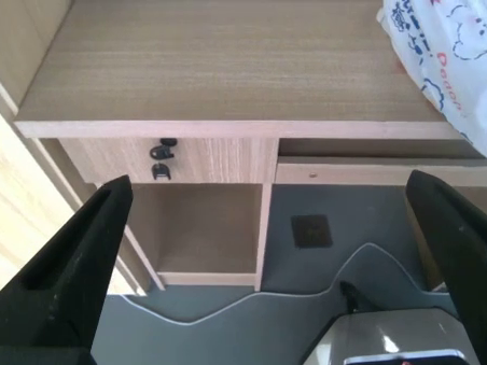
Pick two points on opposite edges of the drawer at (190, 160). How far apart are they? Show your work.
Real span ≈ 29.9 cm
Opposite edges: (71, 160), (276, 160)
Span in pixels = 276 − 71 = 205 px
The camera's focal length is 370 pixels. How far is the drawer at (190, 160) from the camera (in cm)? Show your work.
Depth = focal length × real span / span in pixels = 370 × 29.9 / 205 = 54.0 cm
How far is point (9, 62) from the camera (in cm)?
44.1
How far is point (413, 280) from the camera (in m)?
1.11
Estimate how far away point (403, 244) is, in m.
1.17
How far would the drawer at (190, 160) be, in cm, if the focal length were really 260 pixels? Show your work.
Depth = focal length × real span / span in pixels = 260 × 29.9 / 205 = 37.9 cm
